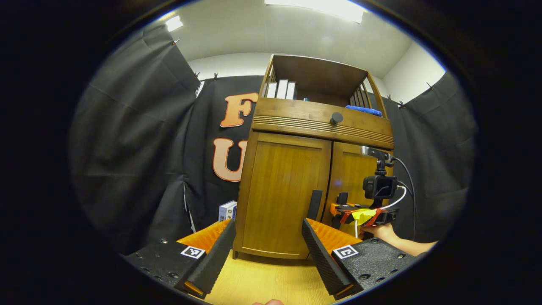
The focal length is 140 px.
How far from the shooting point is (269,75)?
63.3 cm

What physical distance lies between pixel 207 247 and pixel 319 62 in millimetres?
929

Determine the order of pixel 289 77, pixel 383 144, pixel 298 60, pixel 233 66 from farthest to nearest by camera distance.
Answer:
1. pixel 233 66
2. pixel 289 77
3. pixel 298 60
4. pixel 383 144

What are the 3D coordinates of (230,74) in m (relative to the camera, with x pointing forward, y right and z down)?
(1.136, -0.408, -0.946)

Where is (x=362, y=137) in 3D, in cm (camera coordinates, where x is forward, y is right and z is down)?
(39.6, 32.7, -7.2)

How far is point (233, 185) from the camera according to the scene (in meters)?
0.892

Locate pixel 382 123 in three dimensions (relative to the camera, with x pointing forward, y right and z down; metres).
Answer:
(0.390, 0.450, -0.145)

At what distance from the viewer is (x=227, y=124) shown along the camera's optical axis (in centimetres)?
92.3

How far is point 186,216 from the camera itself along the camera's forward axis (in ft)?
2.595

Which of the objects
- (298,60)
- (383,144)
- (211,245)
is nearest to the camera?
(211,245)

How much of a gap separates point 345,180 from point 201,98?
123.2 centimetres

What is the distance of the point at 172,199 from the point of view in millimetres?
714

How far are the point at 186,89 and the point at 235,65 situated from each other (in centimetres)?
74.8

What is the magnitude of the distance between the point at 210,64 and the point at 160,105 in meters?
1.186

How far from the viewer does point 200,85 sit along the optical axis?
3.441ft

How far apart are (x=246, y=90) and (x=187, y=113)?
1.725ft

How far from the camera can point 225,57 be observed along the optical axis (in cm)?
130.0

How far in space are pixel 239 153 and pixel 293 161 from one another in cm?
54.5

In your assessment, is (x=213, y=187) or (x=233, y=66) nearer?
(x=213, y=187)

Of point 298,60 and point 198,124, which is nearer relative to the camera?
point 298,60

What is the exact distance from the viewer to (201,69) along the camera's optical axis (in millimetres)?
1227

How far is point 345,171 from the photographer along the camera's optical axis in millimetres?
395

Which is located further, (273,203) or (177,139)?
(177,139)
